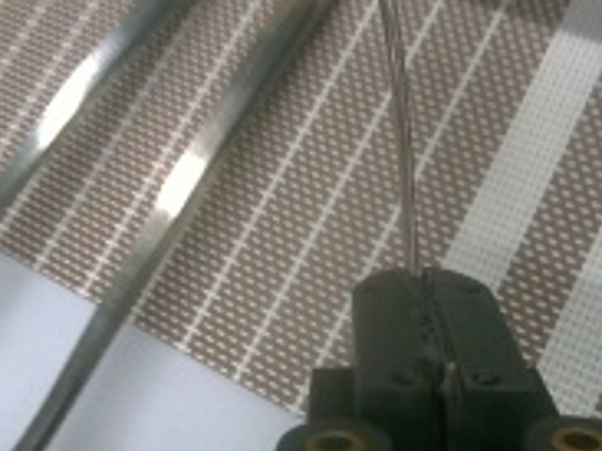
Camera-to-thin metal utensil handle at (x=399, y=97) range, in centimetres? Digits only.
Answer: 14.3
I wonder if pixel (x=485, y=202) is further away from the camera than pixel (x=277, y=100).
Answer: no
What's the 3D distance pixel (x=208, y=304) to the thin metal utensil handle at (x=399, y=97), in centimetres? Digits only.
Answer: 5.5
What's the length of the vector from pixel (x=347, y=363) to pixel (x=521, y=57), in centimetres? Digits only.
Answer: 6.9
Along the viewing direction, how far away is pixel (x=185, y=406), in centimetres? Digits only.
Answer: 13.1
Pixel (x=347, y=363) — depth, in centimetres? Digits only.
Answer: 12.5
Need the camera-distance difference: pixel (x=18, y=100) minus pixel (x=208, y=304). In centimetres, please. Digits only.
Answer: 3.1
